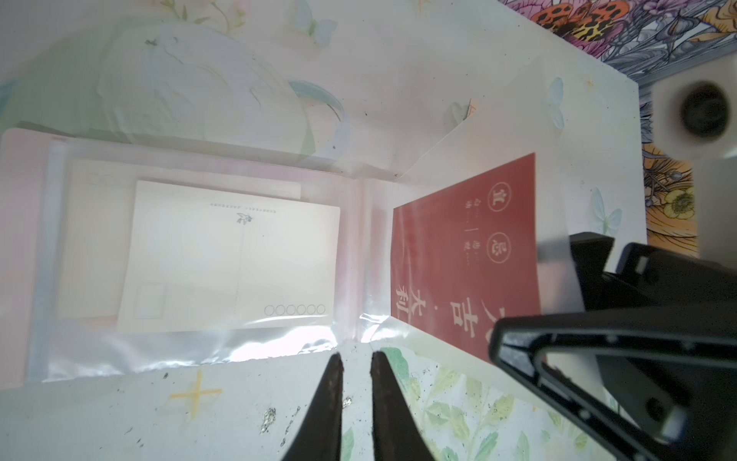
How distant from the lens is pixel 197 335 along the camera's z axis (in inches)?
7.32

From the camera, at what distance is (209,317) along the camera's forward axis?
187mm

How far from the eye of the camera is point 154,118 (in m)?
0.190

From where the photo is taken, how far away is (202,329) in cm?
18.6

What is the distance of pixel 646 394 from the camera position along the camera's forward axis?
3.37 inches

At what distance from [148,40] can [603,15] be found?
61.0cm

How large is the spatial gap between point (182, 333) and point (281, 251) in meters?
0.085

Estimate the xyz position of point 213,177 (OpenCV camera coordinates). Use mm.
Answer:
(-113, -33, 199)

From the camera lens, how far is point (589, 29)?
43.3 cm

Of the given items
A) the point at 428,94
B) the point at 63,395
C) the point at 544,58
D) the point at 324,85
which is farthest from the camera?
the point at 544,58

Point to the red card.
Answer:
(463,256)

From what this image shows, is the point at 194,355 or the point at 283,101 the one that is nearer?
the point at 194,355

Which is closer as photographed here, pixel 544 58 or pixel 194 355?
pixel 194 355

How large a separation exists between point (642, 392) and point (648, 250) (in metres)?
0.098

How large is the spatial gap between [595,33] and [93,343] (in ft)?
2.431

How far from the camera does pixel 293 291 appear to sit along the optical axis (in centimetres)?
20.9

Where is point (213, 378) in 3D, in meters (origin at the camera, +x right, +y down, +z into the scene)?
(-0.111, 0.111, 0.196)

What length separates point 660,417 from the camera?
84 millimetres
